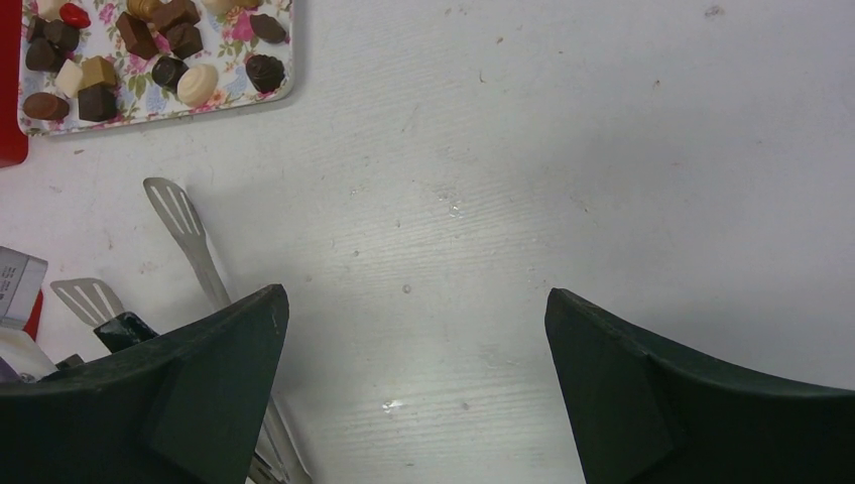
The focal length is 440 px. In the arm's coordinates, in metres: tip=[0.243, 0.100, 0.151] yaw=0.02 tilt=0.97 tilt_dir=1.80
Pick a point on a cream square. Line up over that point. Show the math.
Cream square: at (70, 78)
Going straight down, the gripper lands at: (483, 284)
Offset right in the picture ≈ -0.365 m
Offset up in the picture ≈ 0.180 m
Picture right, in the arm's axes = (cos(yaw), sin(yaw)) = (cos(0.02), sin(0.02)) = (1.000, 0.020)
Picture up, in the arm's axes = (-sin(yaw), cos(yaw)) = (-0.020, 1.000)
Move = offset right * picture right + offset up * picture up = -0.365 * (1.000, 0.020) + 0.180 * (-0.020, 1.000) = (-0.369, 0.173) m
New position = tip + move = (0.243, 0.100) + (-0.369, 0.173) = (-0.126, 0.273) m
Length of the move = sqrt((-0.369)^2 + 0.173^2) = 0.408 m
Lined up before the move (within 0.02 m)? 0.408 >= 0.02, so no
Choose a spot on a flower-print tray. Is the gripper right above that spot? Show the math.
Flower-print tray: at (146, 103)
Going straight down, the gripper lands at: (483, 284)
Offset right in the picture ≈ -0.297 m
Offset up in the picture ≈ 0.156 m
Picture right, in the arm's axes = (cos(yaw), sin(yaw)) = (cos(0.02), sin(0.02)) = (1.000, 0.020)
Picture up, in the arm's axes = (-sin(yaw), cos(yaw)) = (-0.020, 1.000)
Move = offset right * picture right + offset up * picture up = -0.297 * (1.000, 0.020) + 0.156 * (-0.020, 1.000) = (-0.300, 0.150) m
New position = tip + move = (0.243, 0.100) + (-0.300, 0.150) = (-0.057, 0.250) m
Length of the move = sqrt((-0.300)^2 + 0.150^2) = 0.335 m
Lined up (within 0.02 m)? 0.335 >= 0.02, so no
